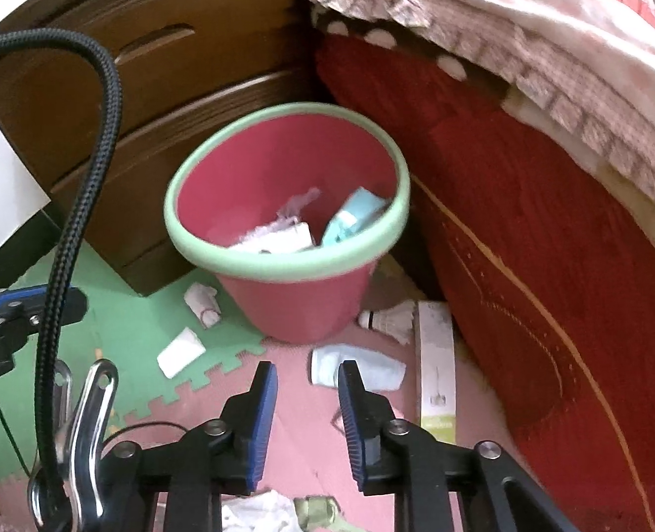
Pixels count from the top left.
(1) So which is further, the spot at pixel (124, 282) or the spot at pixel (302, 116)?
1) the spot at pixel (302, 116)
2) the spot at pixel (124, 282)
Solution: 2
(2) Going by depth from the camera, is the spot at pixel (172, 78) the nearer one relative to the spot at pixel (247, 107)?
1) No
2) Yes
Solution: 2
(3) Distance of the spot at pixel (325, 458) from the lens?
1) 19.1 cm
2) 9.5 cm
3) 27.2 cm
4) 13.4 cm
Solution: 3
